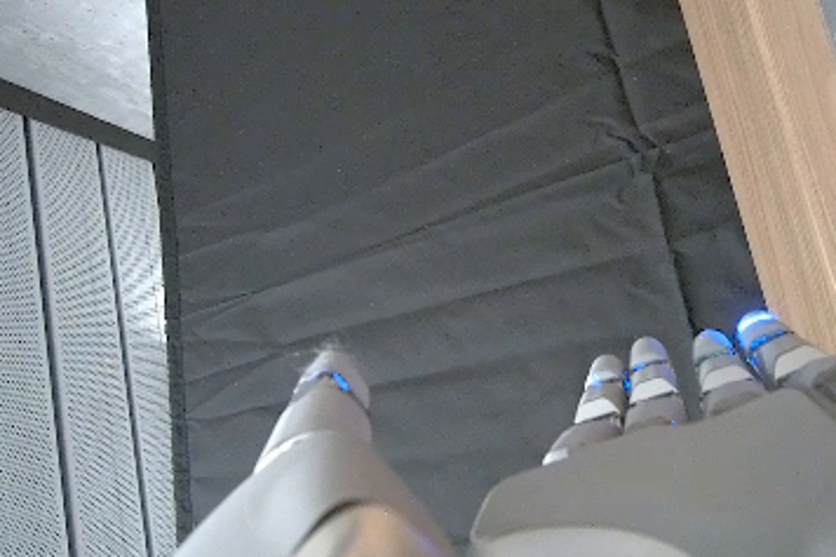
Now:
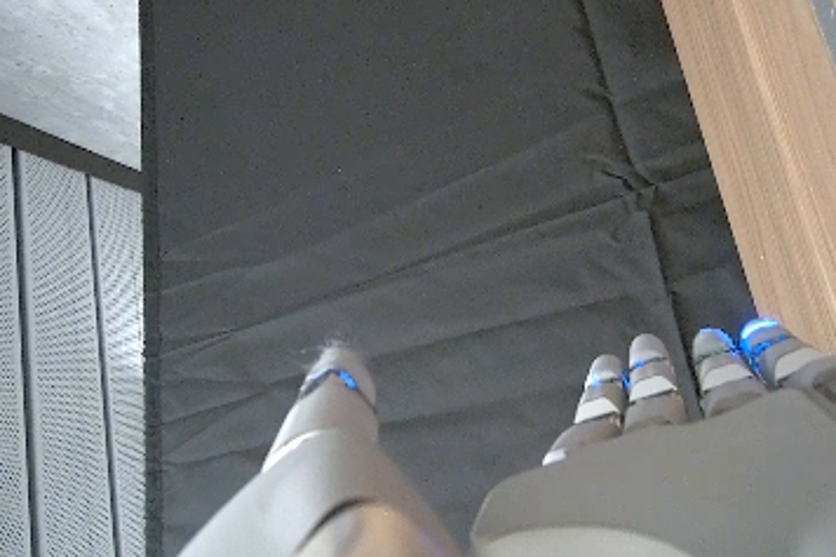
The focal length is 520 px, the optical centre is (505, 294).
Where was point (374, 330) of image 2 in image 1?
[387, 291]
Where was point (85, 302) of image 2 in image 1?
[102, 267]
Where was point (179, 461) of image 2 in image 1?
[203, 417]
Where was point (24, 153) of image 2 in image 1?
[36, 122]
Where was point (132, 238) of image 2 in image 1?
[143, 204]
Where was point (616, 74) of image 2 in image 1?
[622, 34]
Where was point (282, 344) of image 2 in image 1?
[299, 305]
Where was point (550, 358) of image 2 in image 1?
[557, 317]
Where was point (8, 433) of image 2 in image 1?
[36, 400]
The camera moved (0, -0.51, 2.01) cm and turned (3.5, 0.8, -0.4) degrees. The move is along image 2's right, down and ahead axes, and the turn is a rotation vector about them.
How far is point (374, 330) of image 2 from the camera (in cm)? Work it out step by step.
Match in image 1: (387, 291)
Lens distortion: small
With the camera's turn undone = (387, 291) rotated by (-3.5, -0.8, 0.4) degrees = (379, 322)
Shift in y = 322 - 330 = -8 px, too small to triangulate
Depth ~ 70.8 cm
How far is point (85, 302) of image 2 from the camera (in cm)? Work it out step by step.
Match in image 1: (102, 267)
Lens distortion: small
With the camera's turn undone = (102, 267) rotated by (-3.5, -0.8, 0.4) degrees = (91, 296)
Shift in x = 91 - 85 = 6 px, too small to triangulate
Depth ~ 156.2 cm
